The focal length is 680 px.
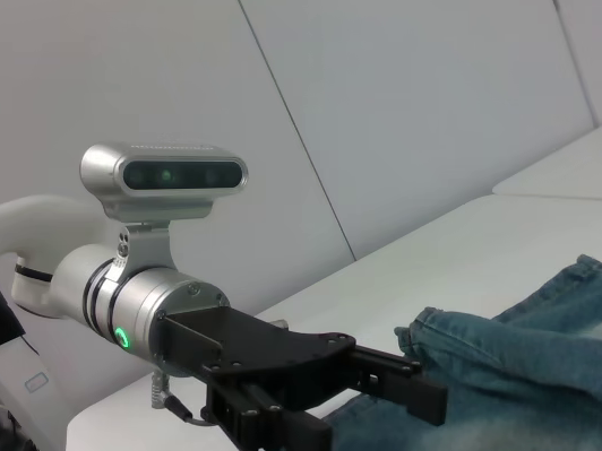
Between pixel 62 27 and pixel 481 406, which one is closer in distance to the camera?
pixel 481 406

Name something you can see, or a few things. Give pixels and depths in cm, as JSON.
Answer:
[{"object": "denim", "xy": [529, 423], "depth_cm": 40.9}]

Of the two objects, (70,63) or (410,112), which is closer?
(70,63)

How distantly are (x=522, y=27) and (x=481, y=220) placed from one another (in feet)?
0.956

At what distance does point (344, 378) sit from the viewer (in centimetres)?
33.4

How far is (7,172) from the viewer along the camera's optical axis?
2.533 feet

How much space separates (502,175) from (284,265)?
0.333 m

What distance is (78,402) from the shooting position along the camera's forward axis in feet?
2.717

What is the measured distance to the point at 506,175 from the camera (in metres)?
0.956

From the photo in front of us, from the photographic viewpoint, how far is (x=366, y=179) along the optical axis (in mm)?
899

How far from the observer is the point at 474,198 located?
0.948 m

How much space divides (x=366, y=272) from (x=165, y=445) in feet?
1.067

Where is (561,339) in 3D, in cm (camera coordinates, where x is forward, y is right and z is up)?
(39.1, 14.9, -6.5)

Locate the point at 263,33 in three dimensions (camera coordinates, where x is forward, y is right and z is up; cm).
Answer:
(83.3, -4.5, 23.1)

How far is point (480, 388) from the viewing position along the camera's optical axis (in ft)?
1.500

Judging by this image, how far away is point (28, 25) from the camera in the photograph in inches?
29.72

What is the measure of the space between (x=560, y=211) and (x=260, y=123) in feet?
1.193

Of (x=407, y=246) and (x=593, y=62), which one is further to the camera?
(x=593, y=62)
